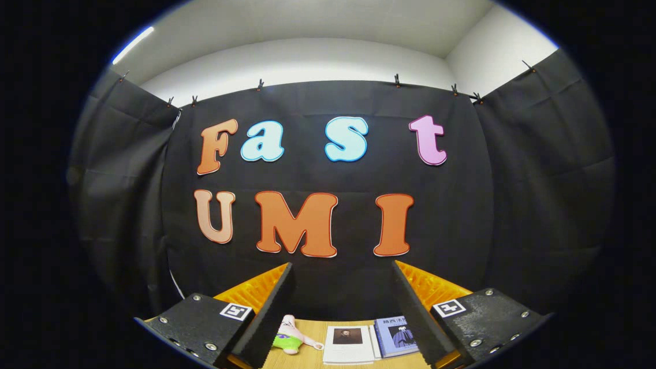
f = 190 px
(1) How far is the black cloth wall at (337, 172) from me, looking through this camera?
Solution: About 33.3 inches.
(2) Find the depth of point (256, 112).
Solution: About 38.3 inches.
(3) What depth would a depth sensor at the camera report for point (390, 306)?
Solution: About 26.3 inches.
(4) how far away is point (256, 62) from the camera in this shot
Solution: About 57.8 inches.
(5) Depth order question: does point (192, 170) come after point (392, 260) going away from the camera?
Solution: Yes.
(6) Find the depth of point (459, 131).
Solution: About 34.2 inches.
